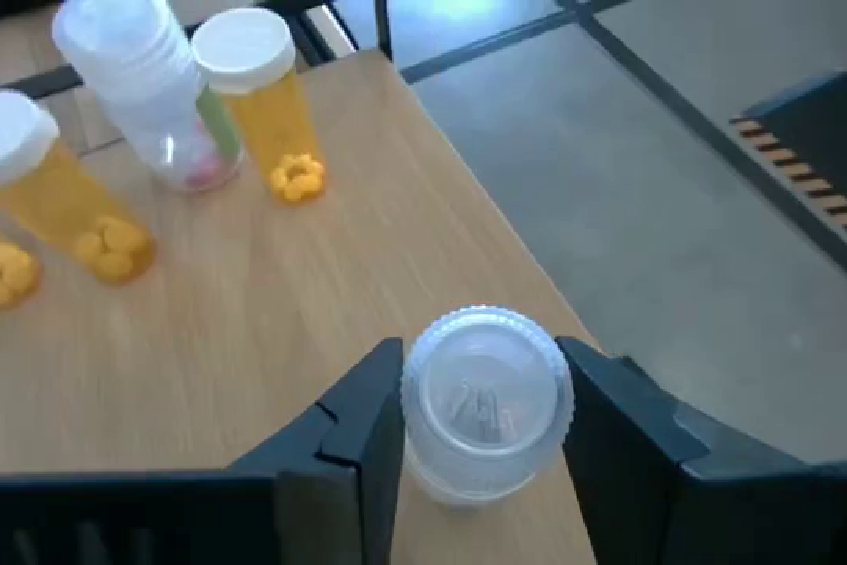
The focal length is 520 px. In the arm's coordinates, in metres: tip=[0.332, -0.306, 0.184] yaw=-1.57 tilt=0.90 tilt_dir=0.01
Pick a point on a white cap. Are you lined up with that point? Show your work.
White cap: at (243, 41)
Going straight down, the gripper lands at: (499, 373)
Gap right in the image ≈ -0.064 m
Gap up in the image ≈ 0.083 m
Image right, in the arm's axes = (cos(yaw), sin(yaw)) = (cos(-1.57), sin(-1.57)) = (0.001, -1.000)
Image up, in the arm's axes = (-sin(yaw), cos(yaw)) = (1.000, 0.001)
Move = gap right * image right + gap up * image up = -0.064 * (0.001, -1.000) + 0.083 * (1.000, 0.001) = (0.083, 0.064) m
New position = tip + move = (0.332, -0.306) + (0.083, 0.064) = (0.415, -0.242) m
Length of the move = sqrt(0.083^2 + 0.064^2) = 0.105 m
Lined up (within 0.02 m)? 0.105 >= 0.02, so no
